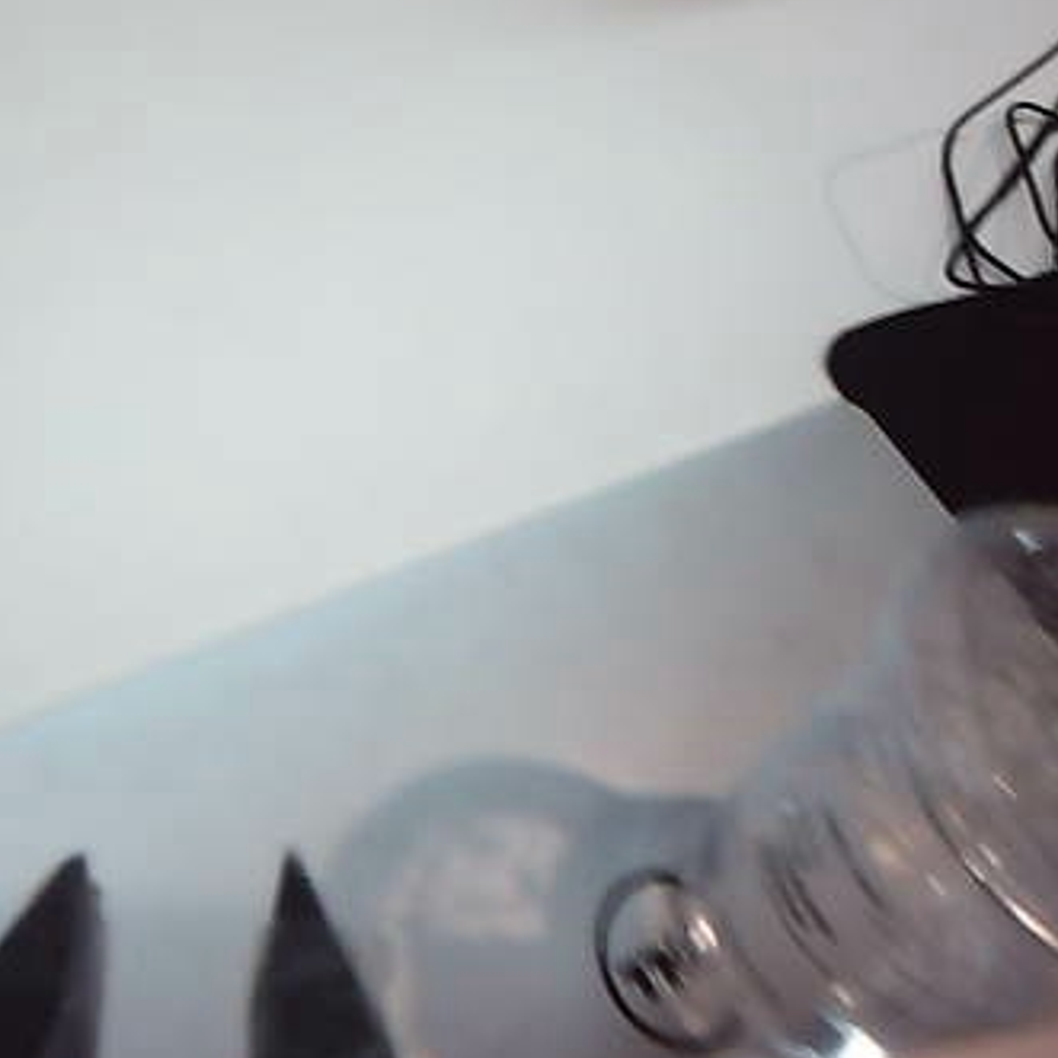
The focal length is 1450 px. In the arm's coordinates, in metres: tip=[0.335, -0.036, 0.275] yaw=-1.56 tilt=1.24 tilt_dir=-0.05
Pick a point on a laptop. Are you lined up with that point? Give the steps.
Laptop: at (557, 653)
Going straight down, the gripper lands: below the picture
Gap right in the picture ≈ 0.113 m
Gap up in the picture ≈ 0.156 m
Picture right, in the arm's axes = (cos(yaw), sin(yaw)) = (cos(-1.56), sin(-1.56)) = (0.011, -1.000)
Picture up, in the arm's axes = (-sin(yaw), cos(yaw)) = (1.000, 0.011)
Move = gap right × picture right + gap up × picture up = 0.113 × (0.011, -1.000) + 0.156 × (1.000, 0.011) = (0.157, -0.111) m
Goal = tip + move = (0.335, -0.036) + (0.157, -0.111) = (0.492, -0.147) m
Distance to move = √(0.157² + (-0.111)²) = 0.192 m
Lined up (within 0.02 m)? 0.192 ≥ 0.02, so no
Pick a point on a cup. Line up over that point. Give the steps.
Cup: at (1024, 813)
Going straight down, the gripper lands: below the picture
Gap right in the picture ≈ 0.146 m
Gap up in the picture ≈ 0.067 m
Picture right, in the arm's axes = (cos(yaw), sin(yaw)) = (cos(-1.56), sin(-1.56)) = (0.011, -1.000)
Picture up, in the arm's axes = (-sin(yaw), cos(yaw)) = (1.000, 0.011)
Move = gap right × picture right + gap up × picture up = 0.146 × (0.011, -1.000) + 0.067 × (1.000, 0.011) = (0.069, -0.145) m
Goal = tip + move = (0.335, -0.036) + (0.069, -0.145) = (0.404, -0.181) m
Distance to move = √(0.069² + (-0.145)²) = 0.161 m
Lined up before moving (within 0.02 m)? 0.161 ≥ 0.02, so no
